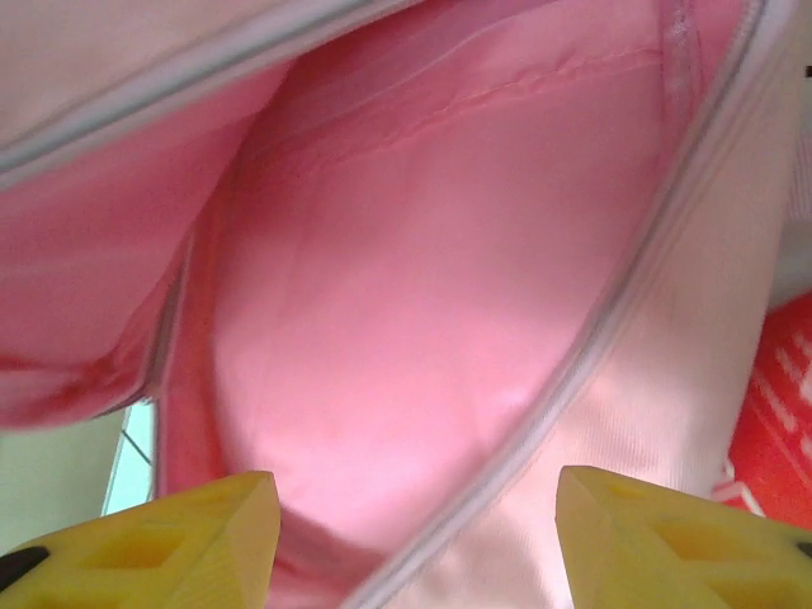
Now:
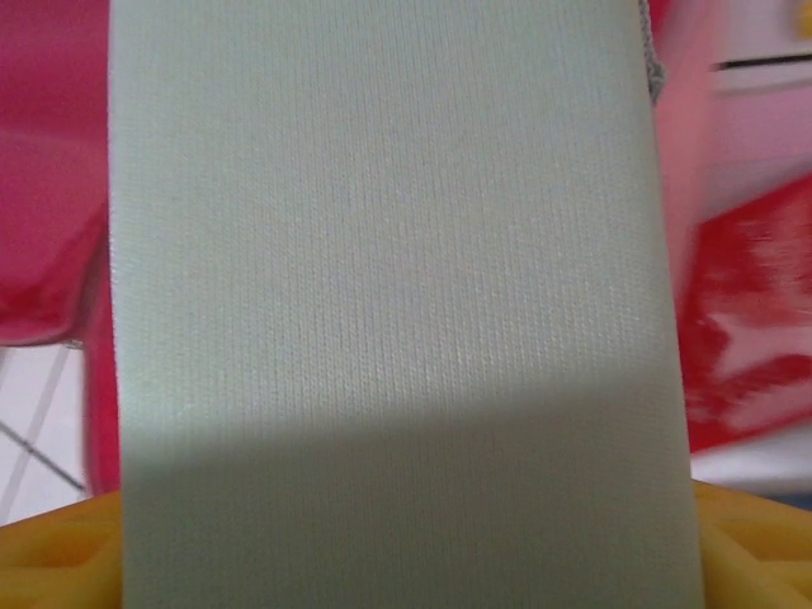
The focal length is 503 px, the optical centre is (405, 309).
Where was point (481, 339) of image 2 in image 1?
out of view
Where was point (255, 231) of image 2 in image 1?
out of view
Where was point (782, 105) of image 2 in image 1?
out of view
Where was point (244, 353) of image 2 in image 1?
out of view
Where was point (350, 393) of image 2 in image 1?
out of view
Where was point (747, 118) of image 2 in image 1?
out of view
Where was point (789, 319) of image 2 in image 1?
out of view
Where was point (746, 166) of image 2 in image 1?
out of view
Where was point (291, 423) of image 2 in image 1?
out of view
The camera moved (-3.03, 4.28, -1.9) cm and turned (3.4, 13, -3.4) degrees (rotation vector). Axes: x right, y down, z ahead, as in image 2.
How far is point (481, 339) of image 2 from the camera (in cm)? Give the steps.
In image 1: out of view, so can't triangulate
Estimated depth ≈ 5.8 cm
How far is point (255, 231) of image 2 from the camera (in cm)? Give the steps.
In image 1: out of view, so can't triangulate
Estimated depth ≈ 5.8 cm
